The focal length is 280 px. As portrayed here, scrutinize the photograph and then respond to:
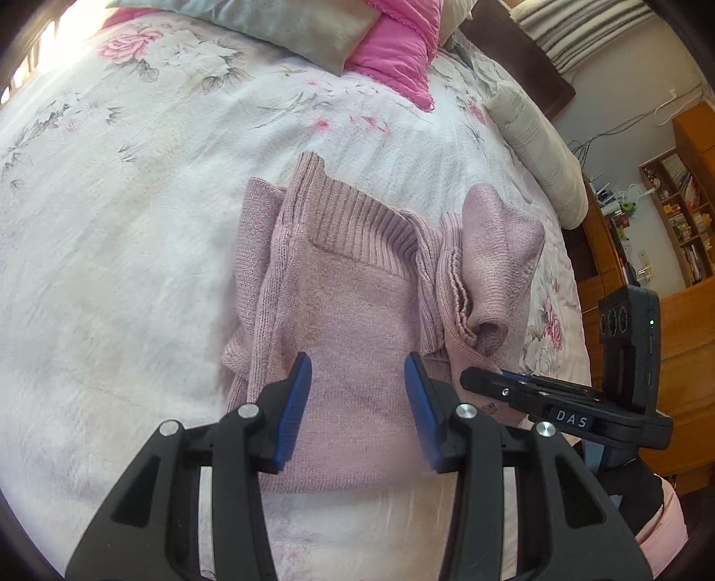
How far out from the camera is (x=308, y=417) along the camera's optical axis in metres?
0.182

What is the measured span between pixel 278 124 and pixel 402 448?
0.343 metres

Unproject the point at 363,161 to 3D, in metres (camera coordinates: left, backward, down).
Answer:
(-0.006, -0.288, -0.149)

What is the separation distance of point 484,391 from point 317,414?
123 mm

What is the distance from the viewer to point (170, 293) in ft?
0.534

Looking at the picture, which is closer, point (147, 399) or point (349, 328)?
point (147, 399)

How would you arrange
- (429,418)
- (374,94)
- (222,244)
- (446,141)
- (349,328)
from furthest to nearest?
(446,141) > (374,94) > (349,328) > (222,244) > (429,418)

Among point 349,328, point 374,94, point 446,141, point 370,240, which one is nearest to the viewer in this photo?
point 349,328

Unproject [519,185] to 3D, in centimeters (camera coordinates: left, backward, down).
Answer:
(-44.6, -62.6, -29.7)

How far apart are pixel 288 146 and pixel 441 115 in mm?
319

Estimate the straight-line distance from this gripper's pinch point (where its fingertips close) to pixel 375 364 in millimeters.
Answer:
99

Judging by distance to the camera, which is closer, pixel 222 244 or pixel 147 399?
pixel 147 399

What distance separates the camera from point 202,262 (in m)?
0.180

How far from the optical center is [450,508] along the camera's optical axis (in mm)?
211

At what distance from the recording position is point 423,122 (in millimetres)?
353

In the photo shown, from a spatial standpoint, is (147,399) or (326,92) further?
(326,92)

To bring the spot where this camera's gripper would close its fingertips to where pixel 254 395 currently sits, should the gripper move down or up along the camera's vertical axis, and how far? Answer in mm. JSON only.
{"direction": "down", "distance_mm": 30}

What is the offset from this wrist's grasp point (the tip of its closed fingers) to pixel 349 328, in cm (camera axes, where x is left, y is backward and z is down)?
(0.7, -9.3, -0.6)

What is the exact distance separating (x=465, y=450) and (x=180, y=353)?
0.587 feet

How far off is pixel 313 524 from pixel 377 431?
96 mm

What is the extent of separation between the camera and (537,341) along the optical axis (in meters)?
0.390

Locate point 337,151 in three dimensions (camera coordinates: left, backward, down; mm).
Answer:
(24, -274, -156)

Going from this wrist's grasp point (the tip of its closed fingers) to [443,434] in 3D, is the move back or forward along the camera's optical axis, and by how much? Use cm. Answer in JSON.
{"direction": "back", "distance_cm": 5.9}

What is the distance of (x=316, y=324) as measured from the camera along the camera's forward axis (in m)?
0.209

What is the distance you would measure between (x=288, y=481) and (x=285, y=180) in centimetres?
25.6

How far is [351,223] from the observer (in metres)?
0.242

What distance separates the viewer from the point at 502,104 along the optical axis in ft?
1.870
